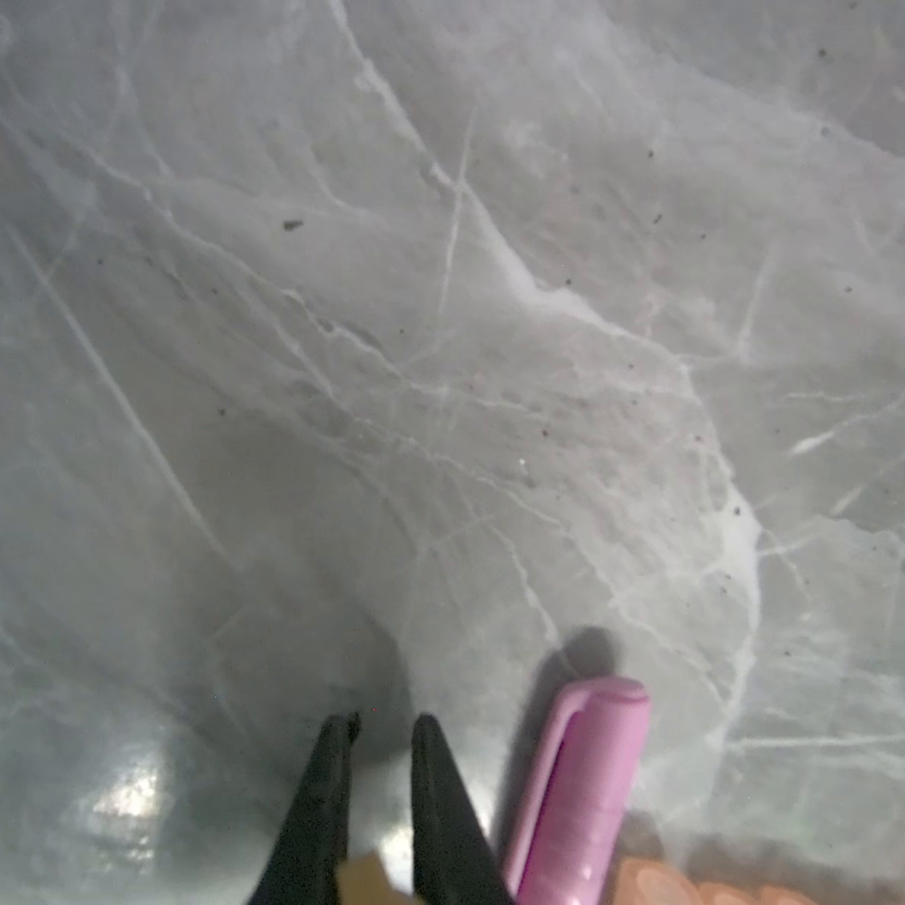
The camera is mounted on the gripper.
Q1. How far off is the pink cap at x=581, y=782 from the fingertips in each gripper direction? Use a full sentence.
A1. For the jaws to reach the pink cap at x=581, y=782, they need to travel 35 mm right, 5 mm down and 4 mm back.

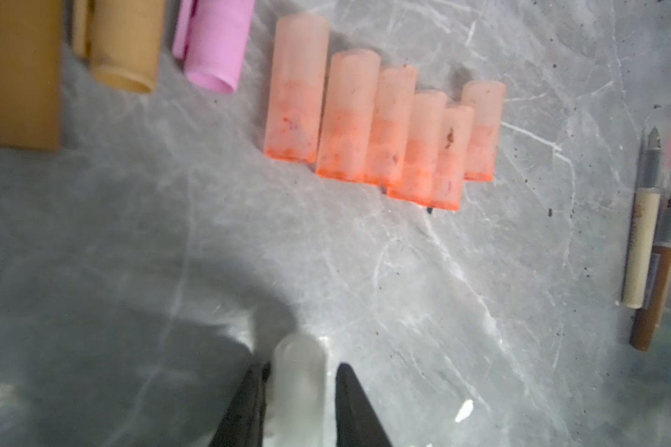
Q2. How far off is the pink cap at x=219, y=8 from the fingertips in each gripper direction? Use a full sentence.
A2. For the jaws to reach the pink cap at x=219, y=8, they need to travel 21 mm left, 94 mm up and 24 mm forward.

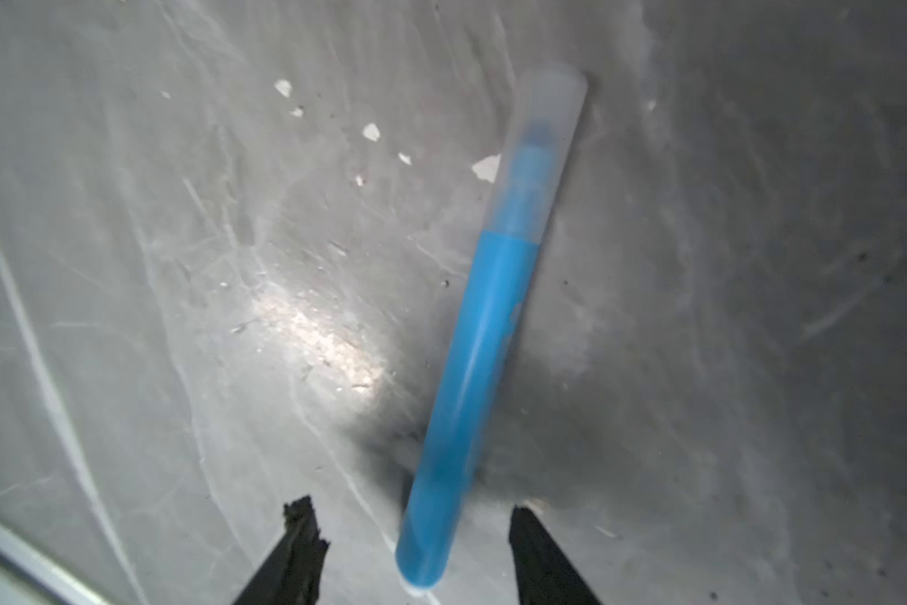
Q3. How far off is the blue pen at x=479, y=337 from the fingertips in each gripper direction? Use a full sentence.
A3. For the jaws to reach the blue pen at x=479, y=337, they need to travel 17 mm right, 42 mm up and 18 mm forward.

